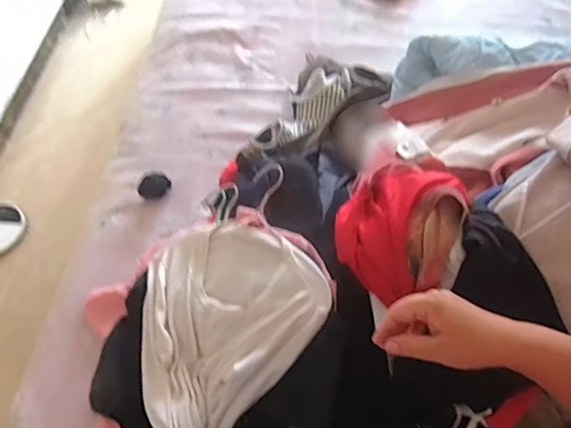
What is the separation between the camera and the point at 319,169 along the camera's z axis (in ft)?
3.52

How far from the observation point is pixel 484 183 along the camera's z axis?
86.4 cm

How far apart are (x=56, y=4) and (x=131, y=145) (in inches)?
45.56

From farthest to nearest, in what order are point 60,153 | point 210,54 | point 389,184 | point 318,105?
point 60,153 > point 210,54 > point 318,105 > point 389,184

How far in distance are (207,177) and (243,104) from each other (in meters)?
0.22

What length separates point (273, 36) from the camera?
1.43 meters

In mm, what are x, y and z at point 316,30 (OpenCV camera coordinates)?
(95, -527, 1486)

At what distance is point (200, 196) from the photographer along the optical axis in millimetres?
1171

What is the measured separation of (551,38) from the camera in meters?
1.35

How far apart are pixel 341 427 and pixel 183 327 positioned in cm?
34.3

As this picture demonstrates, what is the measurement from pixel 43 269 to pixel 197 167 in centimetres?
77.5

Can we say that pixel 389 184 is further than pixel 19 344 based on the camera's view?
No

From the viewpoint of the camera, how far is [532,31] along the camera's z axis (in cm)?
135.6

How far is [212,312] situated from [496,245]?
504 mm

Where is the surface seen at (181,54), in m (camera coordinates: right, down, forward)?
(-0.283, -0.434, 1.437)

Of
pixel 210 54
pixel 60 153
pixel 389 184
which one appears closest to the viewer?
pixel 389 184

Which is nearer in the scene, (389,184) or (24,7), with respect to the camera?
(389,184)

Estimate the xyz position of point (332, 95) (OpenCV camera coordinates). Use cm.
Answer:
(11.9, -28.4, 123.0)

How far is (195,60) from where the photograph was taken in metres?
1.41

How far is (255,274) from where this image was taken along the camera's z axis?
88.5 cm

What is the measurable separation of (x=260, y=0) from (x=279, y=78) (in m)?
0.32

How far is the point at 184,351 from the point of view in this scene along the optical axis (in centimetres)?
90.0

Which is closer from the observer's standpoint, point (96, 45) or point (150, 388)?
point (150, 388)
